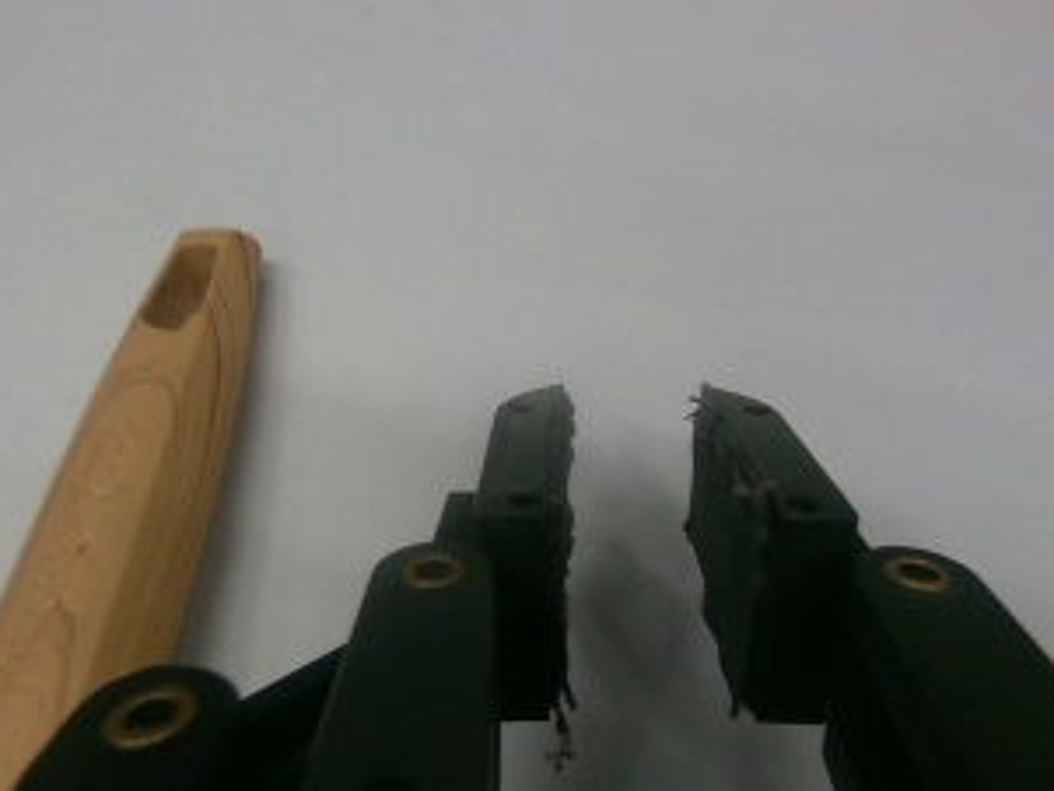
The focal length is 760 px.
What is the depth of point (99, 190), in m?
0.162
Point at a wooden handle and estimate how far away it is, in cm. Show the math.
Pixel: (85, 624)
Edges: (36, 518), (190, 585)
Span in pixels = sqrt((190 - 36)^2 + (585 - 518)^2) = 168 px
Actual span: about 2.1 cm
Depth = focal length * actual span / span in pixels = 760 * 2.1 / 168 = 9.5 cm
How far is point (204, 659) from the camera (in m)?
0.108
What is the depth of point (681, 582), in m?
0.118
